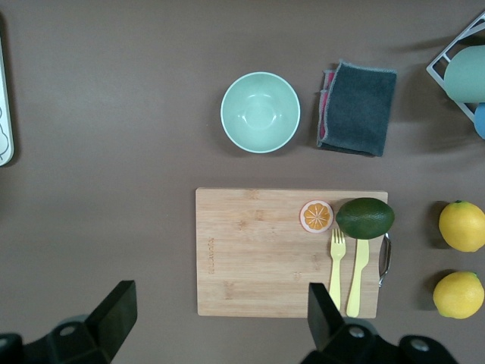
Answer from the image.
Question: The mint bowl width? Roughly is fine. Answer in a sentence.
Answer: The width of the mint bowl is 5 inches.

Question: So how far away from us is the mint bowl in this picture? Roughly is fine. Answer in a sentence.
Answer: In camera coordinates, the mint bowl has a depth of 19 inches.

